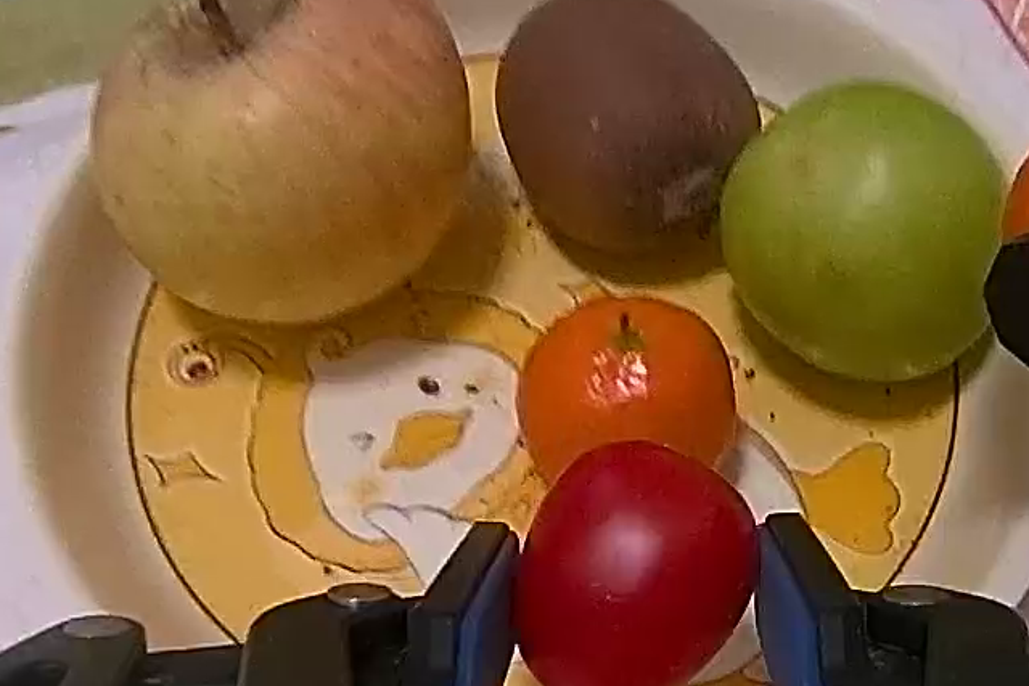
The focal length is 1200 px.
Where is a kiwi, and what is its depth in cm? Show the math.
Location: (627, 116)
Edge pixels: (559, 243), (672, 3)
Size in the image = √((672 - 559)² + (243 - 3)²) = 265 px
Real size ≈ 5.4 cm
Depth = focal length · real size / size in the image = 1200 · 5.4 / 265 = 24.5 cm
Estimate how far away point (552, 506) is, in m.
0.144
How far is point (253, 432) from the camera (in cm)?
21.5
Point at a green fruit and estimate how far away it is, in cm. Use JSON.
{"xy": [860, 228], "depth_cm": 19.4}
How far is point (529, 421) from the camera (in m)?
0.197
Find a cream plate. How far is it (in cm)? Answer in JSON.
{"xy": [69, 289], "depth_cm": 21.0}
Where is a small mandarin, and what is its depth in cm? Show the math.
Location: (627, 381)
Edge pixels: (516, 393), (732, 373)
Size in the image = √((732 - 516)² + (393 - 373)²) = 217 px
Real size ≈ 3.6 cm
Depth = focal length · real size / size in the image = 1200 · 3.6 / 217 = 19.9 cm
